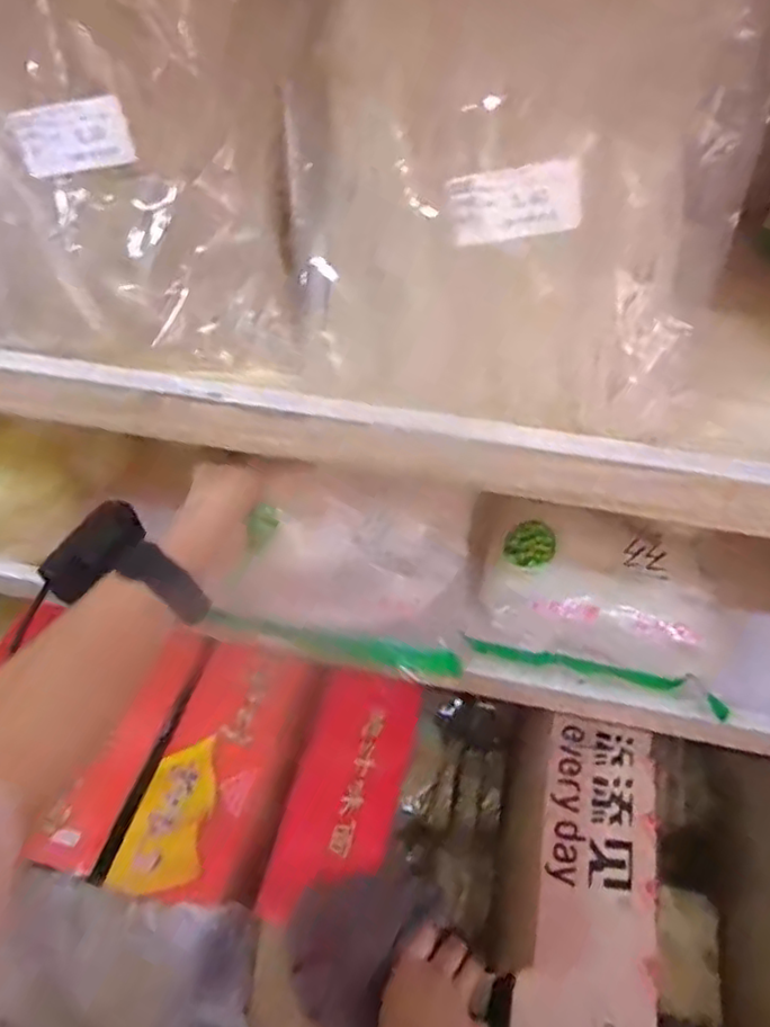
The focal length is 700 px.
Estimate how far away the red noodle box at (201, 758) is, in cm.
67.2
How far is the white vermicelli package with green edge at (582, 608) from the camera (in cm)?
58.4
